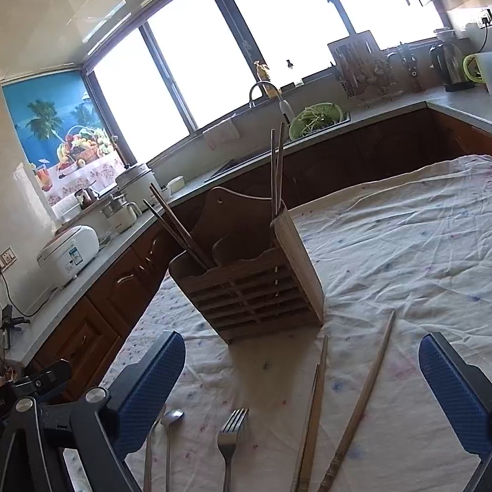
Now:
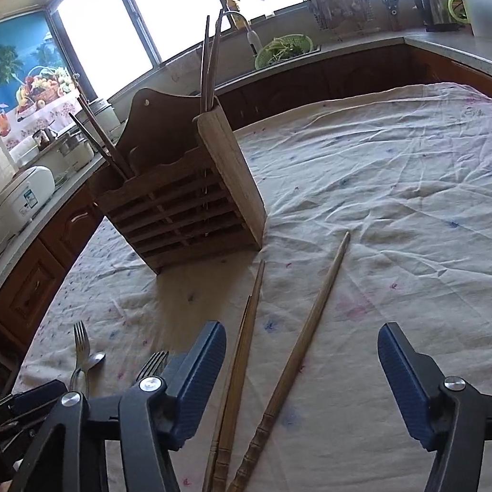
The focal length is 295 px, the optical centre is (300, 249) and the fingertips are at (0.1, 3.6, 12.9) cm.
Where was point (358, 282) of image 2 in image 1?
[403, 350]
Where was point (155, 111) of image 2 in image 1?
[227, 208]
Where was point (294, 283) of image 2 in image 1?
[354, 354]
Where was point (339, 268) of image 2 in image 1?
[388, 340]
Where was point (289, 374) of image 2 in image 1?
[354, 422]
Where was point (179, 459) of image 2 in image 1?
[264, 490]
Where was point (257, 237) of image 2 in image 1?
[320, 316]
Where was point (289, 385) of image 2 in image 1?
[354, 429]
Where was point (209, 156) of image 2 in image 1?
[284, 255]
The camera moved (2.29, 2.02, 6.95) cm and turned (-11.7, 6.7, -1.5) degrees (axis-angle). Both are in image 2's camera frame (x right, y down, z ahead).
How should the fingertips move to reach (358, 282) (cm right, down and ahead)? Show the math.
In image 1: (403, 350)
Lens distortion: too large to triangulate
Depth ≈ 21.9 cm
Right of the camera = (x − centre x) × depth / focal length = (358 − 300) × 21.9 / 295 = 4.3 cm
Down from the camera = (y − centre y) × depth / focal length = (282 − 249) × 21.9 / 295 = 2.4 cm
Offset = (right, down, depth) − fingertips = (4.3, 2.4, 21.9) − (0.1, 3.6, 12.9) = (4.2, -1.2, 9.0) cm
Would the fingertips close on that exact spot? no
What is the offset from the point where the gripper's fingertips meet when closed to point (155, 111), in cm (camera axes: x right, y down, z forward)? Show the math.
In image 1: (227, 208)
Lens distortion: too large to triangulate
Depth ≈ 24.7 cm
Right of the camera ≈ -14.6 cm
Down from the camera ≈ -14.0 cm
Offset = (right, down, depth) − fingertips = (-14.6, -14.0, 24.7) − (0.1, 3.6, 12.9) = (-14.7, -17.6, 11.8) cm
Would the fingertips close on that exact spot? no
